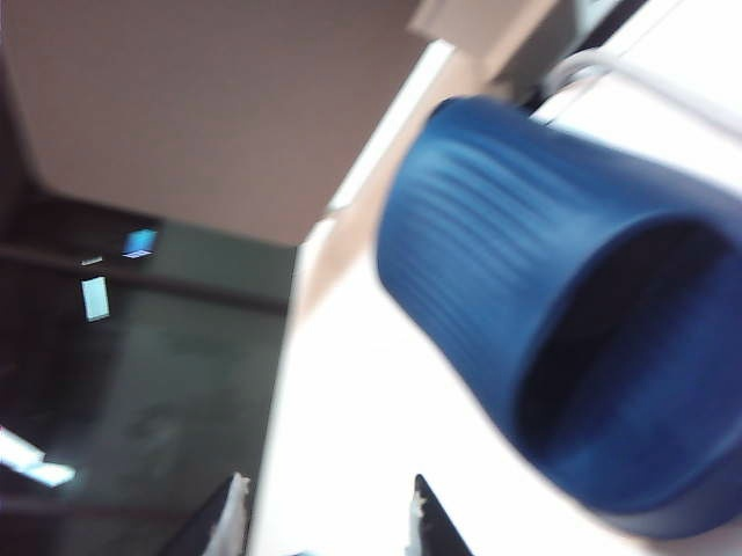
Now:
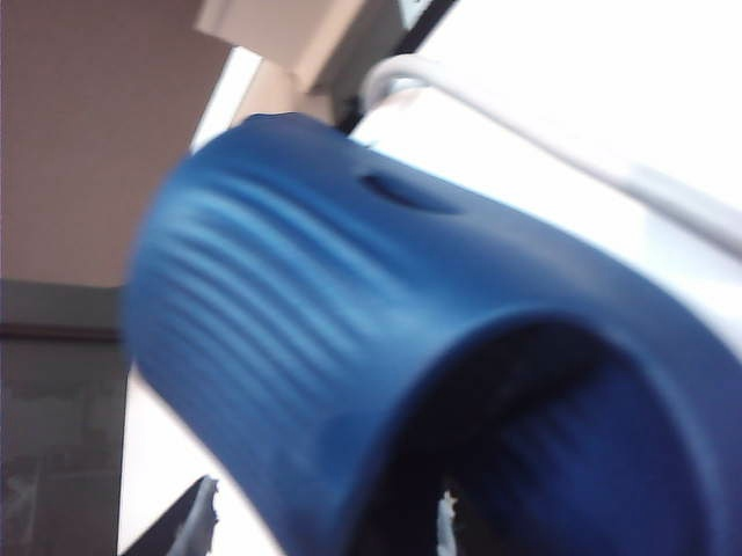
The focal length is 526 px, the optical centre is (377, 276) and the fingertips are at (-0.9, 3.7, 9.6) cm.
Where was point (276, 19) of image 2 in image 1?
[476, 17]
